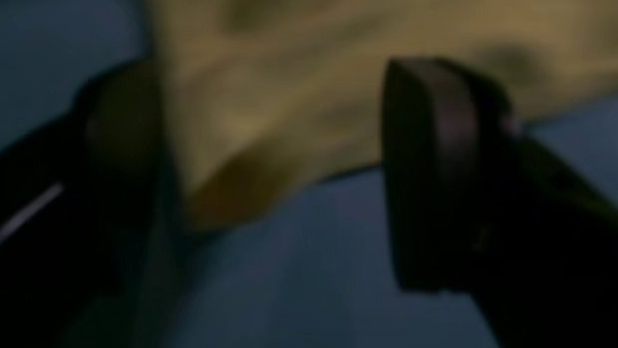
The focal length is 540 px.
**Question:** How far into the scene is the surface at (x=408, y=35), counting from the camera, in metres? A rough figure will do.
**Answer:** 0.15 m.

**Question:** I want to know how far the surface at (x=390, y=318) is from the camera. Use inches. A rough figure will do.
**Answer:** 6 in.

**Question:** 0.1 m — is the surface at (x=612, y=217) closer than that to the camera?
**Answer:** Yes.

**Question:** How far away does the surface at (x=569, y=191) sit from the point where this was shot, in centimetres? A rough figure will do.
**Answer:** 7 cm.

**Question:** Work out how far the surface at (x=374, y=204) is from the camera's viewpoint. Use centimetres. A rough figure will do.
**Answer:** 15 cm.

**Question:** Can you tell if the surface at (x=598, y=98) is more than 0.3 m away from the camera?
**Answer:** No.

